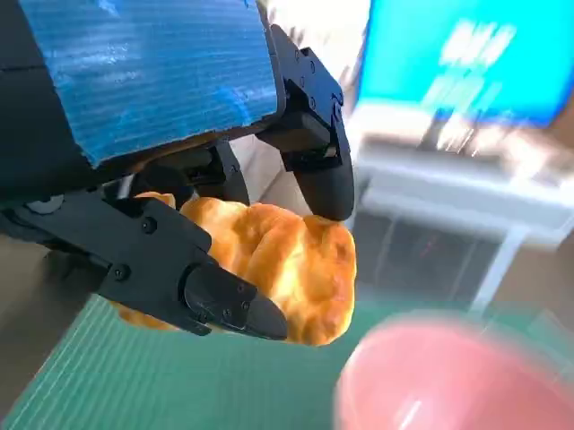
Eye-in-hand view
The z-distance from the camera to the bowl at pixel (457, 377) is 297 mm.
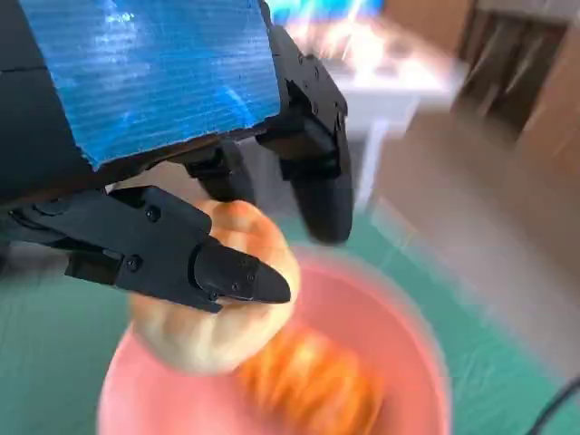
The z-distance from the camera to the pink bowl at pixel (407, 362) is 229 mm.
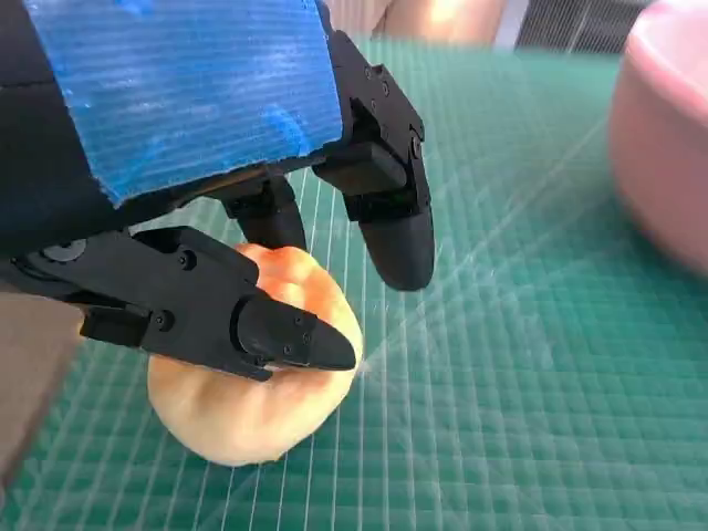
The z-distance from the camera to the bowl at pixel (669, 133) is 188 mm.
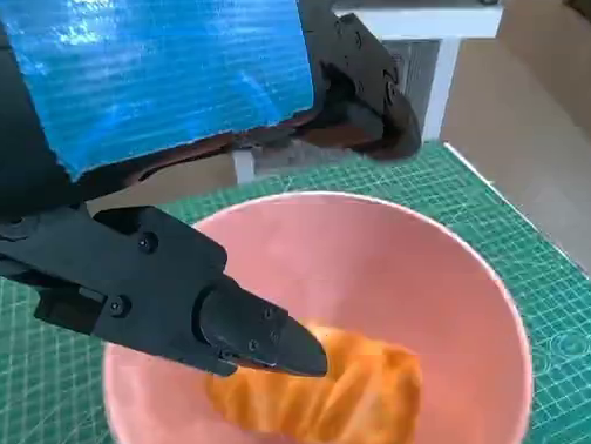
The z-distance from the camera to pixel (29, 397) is 295 mm.
